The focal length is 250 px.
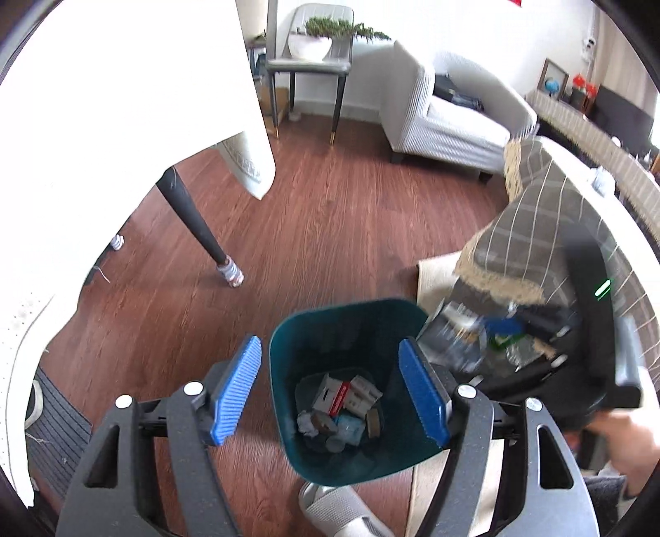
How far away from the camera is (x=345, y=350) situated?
46.2 centimetres

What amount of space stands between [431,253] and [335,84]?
1.260m

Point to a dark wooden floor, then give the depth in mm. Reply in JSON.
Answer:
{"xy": [330, 231], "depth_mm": 807}

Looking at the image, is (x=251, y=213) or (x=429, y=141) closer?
(x=251, y=213)

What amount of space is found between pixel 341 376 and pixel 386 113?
1156 mm

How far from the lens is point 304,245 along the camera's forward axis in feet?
2.501

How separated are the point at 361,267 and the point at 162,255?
0.634 metres

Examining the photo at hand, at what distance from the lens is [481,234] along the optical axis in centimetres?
33.1

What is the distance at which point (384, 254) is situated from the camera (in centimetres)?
77.1

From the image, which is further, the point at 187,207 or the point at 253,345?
the point at 187,207

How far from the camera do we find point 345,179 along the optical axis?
99.5 cm

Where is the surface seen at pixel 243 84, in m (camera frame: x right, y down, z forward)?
(-0.120, -0.268, 0.269)

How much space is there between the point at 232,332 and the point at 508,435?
60.4 cm

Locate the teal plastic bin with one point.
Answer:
[285, 355]

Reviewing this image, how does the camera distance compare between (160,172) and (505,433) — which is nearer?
(505,433)

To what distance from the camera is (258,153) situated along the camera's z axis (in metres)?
0.375

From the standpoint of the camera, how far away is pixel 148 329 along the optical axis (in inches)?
21.58

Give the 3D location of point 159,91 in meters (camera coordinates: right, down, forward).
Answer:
(-0.168, -0.183, 0.161)

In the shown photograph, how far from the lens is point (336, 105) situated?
1.042 m
